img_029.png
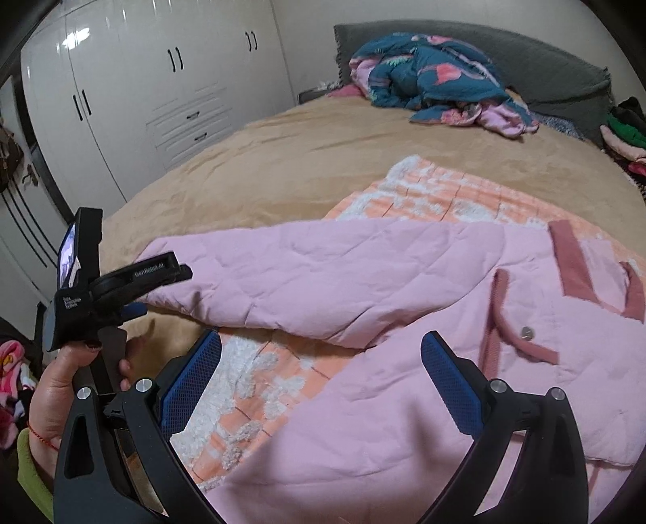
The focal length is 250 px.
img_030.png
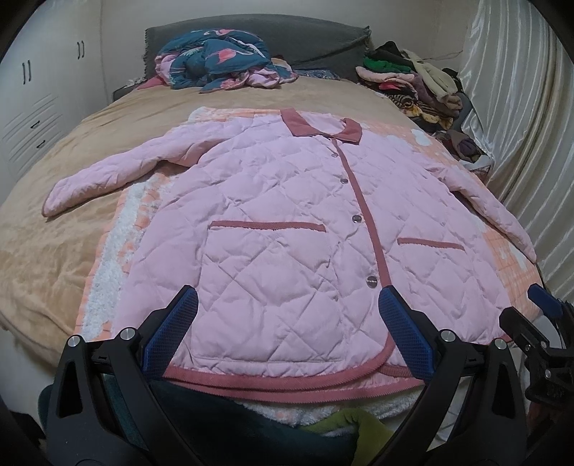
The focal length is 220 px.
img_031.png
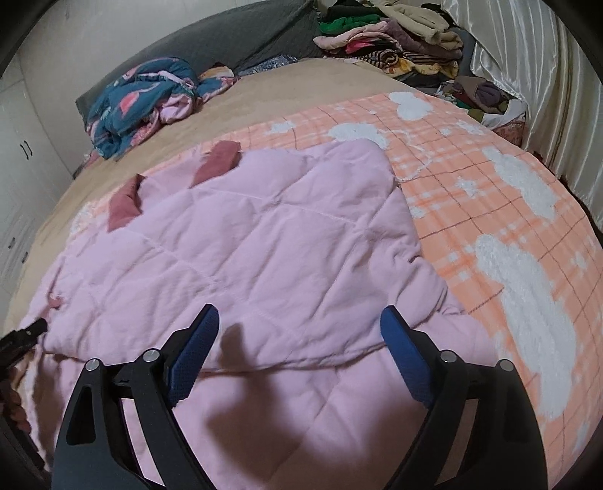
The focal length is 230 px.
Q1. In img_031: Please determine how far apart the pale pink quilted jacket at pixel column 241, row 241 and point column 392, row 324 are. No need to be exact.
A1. 10 cm

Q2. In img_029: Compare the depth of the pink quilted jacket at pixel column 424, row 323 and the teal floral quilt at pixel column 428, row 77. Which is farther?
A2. the teal floral quilt

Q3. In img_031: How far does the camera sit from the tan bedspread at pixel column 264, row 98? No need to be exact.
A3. 61 cm

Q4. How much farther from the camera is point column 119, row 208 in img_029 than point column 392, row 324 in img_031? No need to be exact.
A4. 126 cm

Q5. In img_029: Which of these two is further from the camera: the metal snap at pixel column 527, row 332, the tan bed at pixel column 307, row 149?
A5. the tan bed

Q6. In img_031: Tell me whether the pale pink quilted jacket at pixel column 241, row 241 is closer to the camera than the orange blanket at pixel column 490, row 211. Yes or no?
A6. yes

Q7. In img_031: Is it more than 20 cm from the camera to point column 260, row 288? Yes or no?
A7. no

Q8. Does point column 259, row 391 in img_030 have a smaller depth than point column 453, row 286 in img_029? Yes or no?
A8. yes

